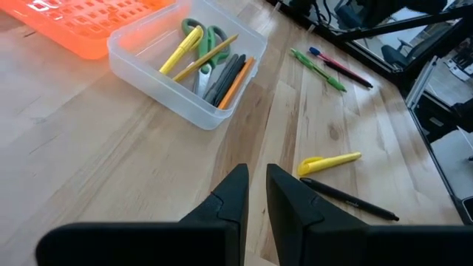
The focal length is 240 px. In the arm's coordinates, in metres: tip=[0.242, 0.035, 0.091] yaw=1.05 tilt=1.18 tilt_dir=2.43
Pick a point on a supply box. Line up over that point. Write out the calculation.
Supply box: at (148, 77)
Going straight down, the gripper lands at: (194, 250)
Error right in the picture ≈ -0.075 m
Error up in the picture ≈ 0.130 m
Picture right, in the arm's axes = (cos(yaw), sin(yaw)) = (cos(1.05), sin(1.05)) = (0.498, 0.867)
Picture up, in the arm's axes = (-sin(yaw), cos(yaw)) = (-0.867, 0.498)
Move = error right × picture right + error up × picture up = -0.075 × (0.498, 0.867) + 0.130 × (-0.867, 0.498) = (-0.150, 0.000) m
New position = tip + move = (0.242, 0.035) + (-0.150, 0.000) = (0.092, 0.035) m
Length of the move = √((-0.150)² + 0.000²) = 0.150 m
Lined up to begin with (within 0.02 m)? 0.150 ≥ 0.02, so no
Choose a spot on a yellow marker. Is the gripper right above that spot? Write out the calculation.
Yellow marker: at (329, 162)
Going straight down, the gripper lands at: (194, 250)
Error right in the picture ≈ 0.157 m
Error up in the picture ≈ 0.127 m
Picture right, in the arm's axes = (cos(yaw), sin(yaw)) = (cos(1.05), sin(1.05)) = (0.498, 0.867)
Picture up, in the arm's axes = (-sin(yaw), cos(yaw)) = (-0.867, 0.498)
Move = error right × picture right + error up × picture up = 0.157 × (0.498, 0.867) + 0.127 × (-0.867, 0.498) = (-0.032, 0.199) m
New position = tip + move = (0.242, 0.035) + (-0.032, 0.199) = (0.210, 0.234) m
Length of the move = √((-0.032)² + 0.199²) = 0.202 m
Lined up (within 0.02 m)? 0.202 ≥ 0.02, so no
